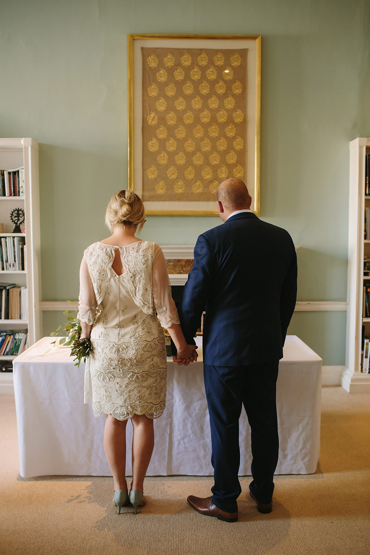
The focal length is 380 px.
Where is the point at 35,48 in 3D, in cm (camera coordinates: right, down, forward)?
(-147, -226, 372)

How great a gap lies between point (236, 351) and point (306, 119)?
118 inches

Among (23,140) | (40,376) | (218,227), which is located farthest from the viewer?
(23,140)

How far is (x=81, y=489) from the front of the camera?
2.22m

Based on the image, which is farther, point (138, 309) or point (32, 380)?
point (32, 380)

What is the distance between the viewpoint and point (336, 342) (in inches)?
158

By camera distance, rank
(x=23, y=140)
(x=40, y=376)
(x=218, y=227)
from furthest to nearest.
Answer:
1. (x=23, y=140)
2. (x=40, y=376)
3. (x=218, y=227)

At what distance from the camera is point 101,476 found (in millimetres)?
2354

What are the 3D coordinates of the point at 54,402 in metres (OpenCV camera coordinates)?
(-0.79, 0.75, 2.28)

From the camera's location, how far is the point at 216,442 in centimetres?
188

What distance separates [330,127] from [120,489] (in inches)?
146

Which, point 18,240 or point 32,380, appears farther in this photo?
point 18,240

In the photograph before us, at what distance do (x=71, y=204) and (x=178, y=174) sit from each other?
1141mm

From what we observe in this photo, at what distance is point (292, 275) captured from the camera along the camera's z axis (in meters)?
2.00

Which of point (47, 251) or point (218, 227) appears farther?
point (47, 251)

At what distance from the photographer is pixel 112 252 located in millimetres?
1869

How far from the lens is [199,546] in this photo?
178cm

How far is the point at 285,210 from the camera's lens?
153 inches

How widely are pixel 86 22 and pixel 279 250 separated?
3336 mm

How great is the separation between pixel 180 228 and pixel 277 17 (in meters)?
2.29

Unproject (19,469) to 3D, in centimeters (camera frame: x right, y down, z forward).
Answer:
(-108, 125, 245)

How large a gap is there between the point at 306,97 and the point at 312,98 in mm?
59

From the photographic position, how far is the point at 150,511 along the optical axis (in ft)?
6.64
